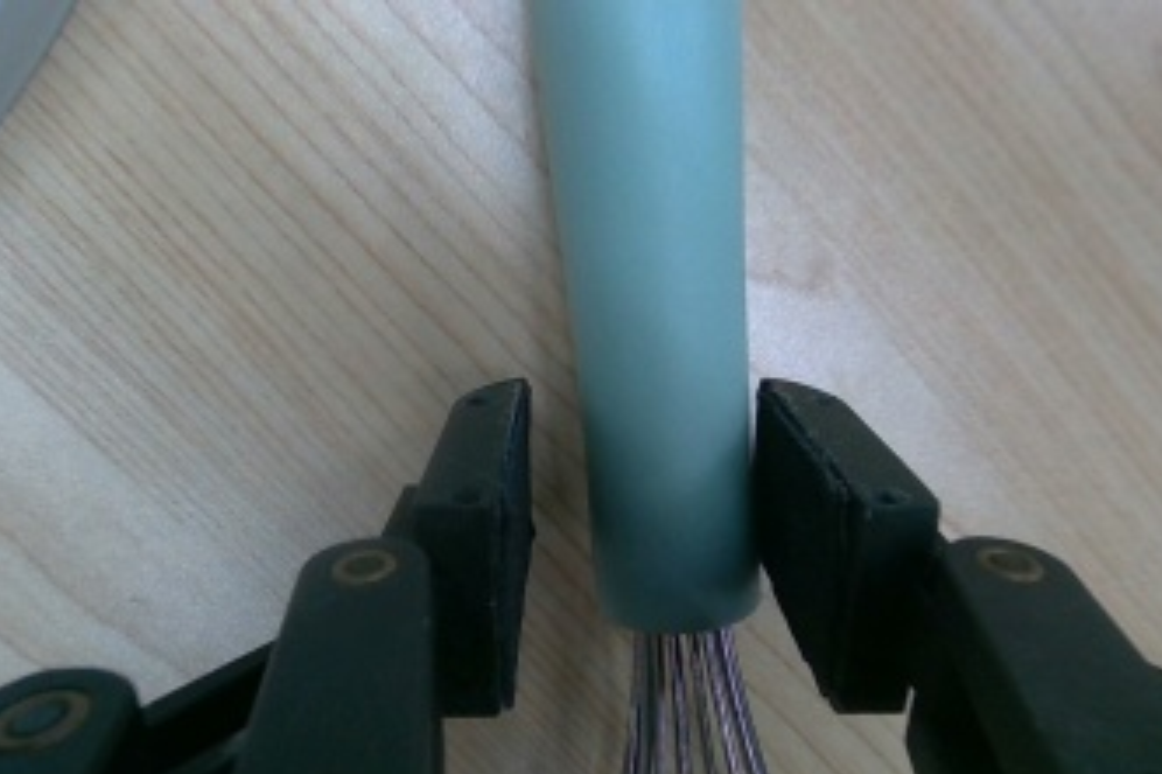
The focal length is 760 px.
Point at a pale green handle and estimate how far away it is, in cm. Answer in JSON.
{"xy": [635, 57], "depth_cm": 7.4}
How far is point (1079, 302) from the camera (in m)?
0.118
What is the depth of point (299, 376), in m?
0.108
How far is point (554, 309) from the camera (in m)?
0.110
